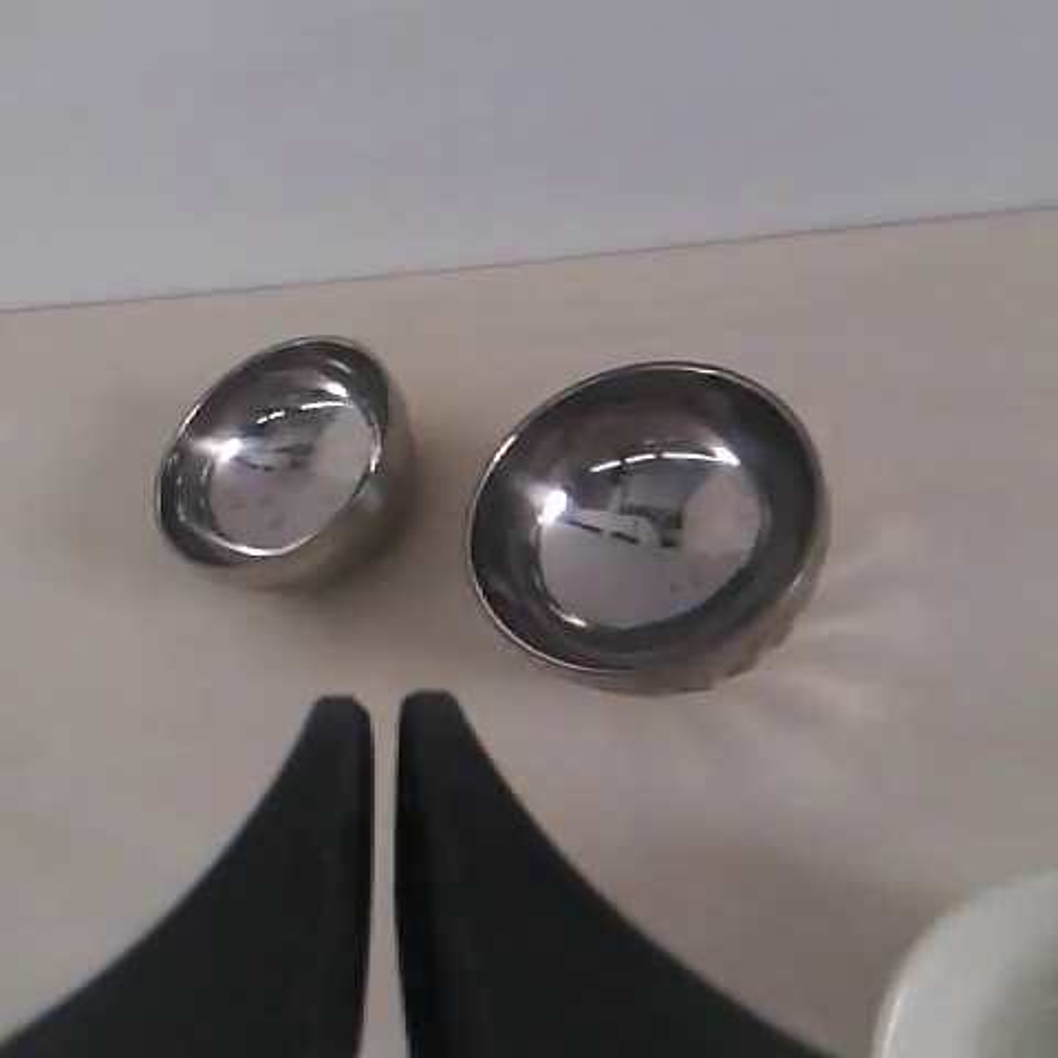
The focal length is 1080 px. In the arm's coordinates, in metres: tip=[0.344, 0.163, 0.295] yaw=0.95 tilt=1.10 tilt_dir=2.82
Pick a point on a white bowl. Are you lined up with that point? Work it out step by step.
White bowl: pixel (997, 979)
Spot straight below the gripper: below the image
Offset right in the image ≈ 0.052 m
Offset up in the image ≈ 0.036 m
Image right, in the arm's axes = (cos(yaw), sin(yaw)) = (cos(0.95), sin(0.95)) = (0.582, 0.813)
Image up, in the arm's axes = (-sin(yaw), cos(yaw)) = (-0.813, 0.582)
Move = offset right × image right + offset up × image up = 0.052 × (0.582, 0.813) + 0.036 × (-0.813, 0.582) = (0.001, 0.063) m
Goal = tip + move = (0.344, 0.163) + (0.001, 0.063) = (0.345, 0.226) m
Length of the move = √(0.001² + 0.063²) = 0.063 m
Lined up (within 0.02 m)? 0.063 ≥ 0.02, so no
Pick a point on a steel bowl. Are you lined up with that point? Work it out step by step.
Steel bowl: pixel (649, 519)
Spot straight below the gripper: below the image
Offset right in the image ≈ -0.022 m
Offset up in the image ≈ 0.219 m
Image right, in the arm's axes = (cos(yaw), sin(yaw)) = (cos(0.95), sin(0.95)) = (0.582, 0.813)
Image up, in the arm's axes = (-sin(yaw), cos(yaw)) = (-0.813, 0.582)
Move = offset right × image right + offset up × image up = -0.022 × (0.582, 0.813) + 0.219 × (-0.813, 0.582) = (-0.191, 0.110) m
Goal = tip + move = (0.344, 0.163) + (-0.191, 0.110) = (0.153, 0.273) m
Length of the move = √((-0.191)² + 0.110²) = 0.220 m
Lined up (within 0.02 m)? 0.220 ≥ 0.02, so no
